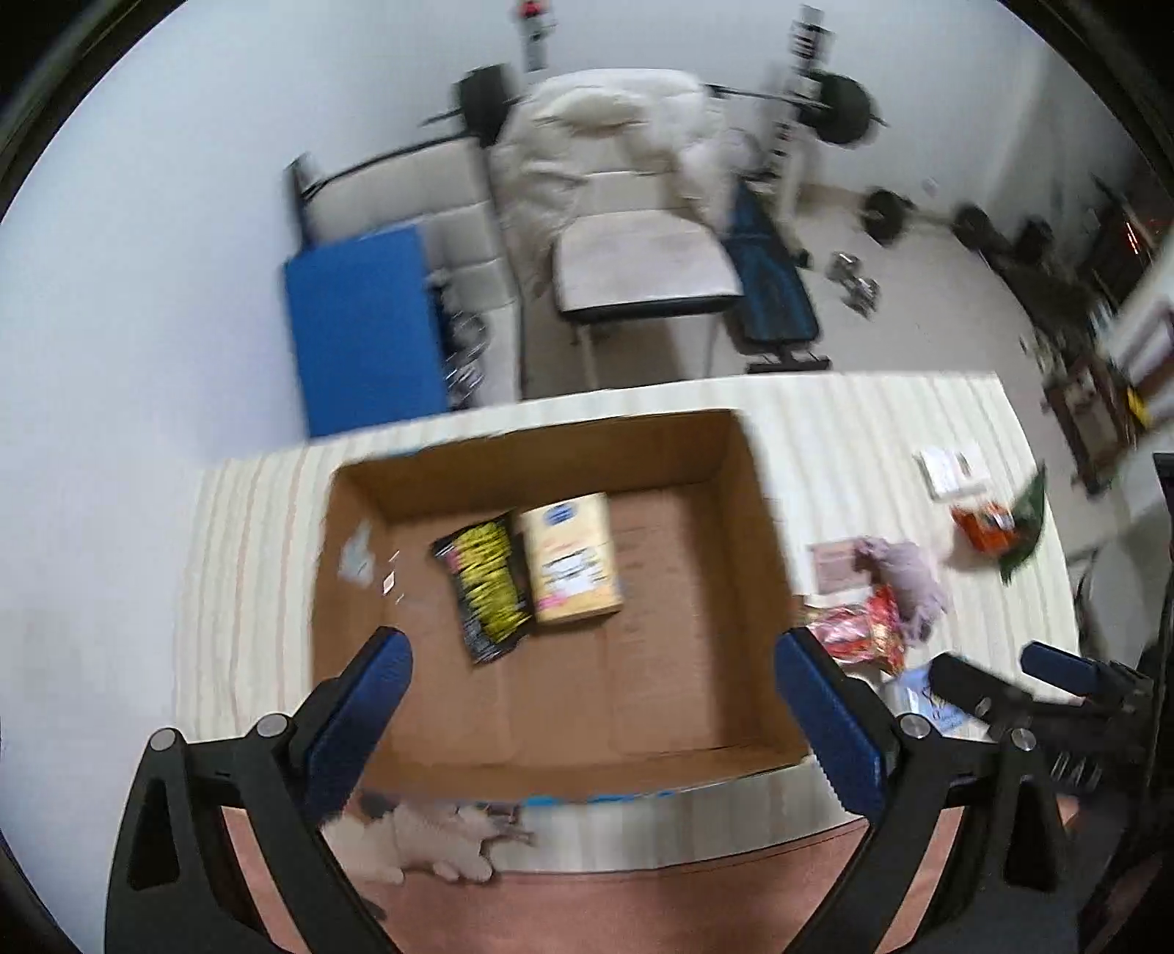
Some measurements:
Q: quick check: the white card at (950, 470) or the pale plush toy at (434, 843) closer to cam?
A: The pale plush toy is closer to the camera.
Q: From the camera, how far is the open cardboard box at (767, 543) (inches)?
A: Somewhere near 11.9 inches.
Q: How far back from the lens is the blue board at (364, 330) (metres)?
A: I'd say 0.740 metres.
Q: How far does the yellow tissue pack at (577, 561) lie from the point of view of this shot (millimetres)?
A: It's about 355 millimetres away.
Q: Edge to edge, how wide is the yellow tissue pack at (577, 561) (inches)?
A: 2.8 inches, roughly.
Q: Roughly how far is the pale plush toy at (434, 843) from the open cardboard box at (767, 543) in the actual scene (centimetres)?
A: roughly 40.1 centimetres
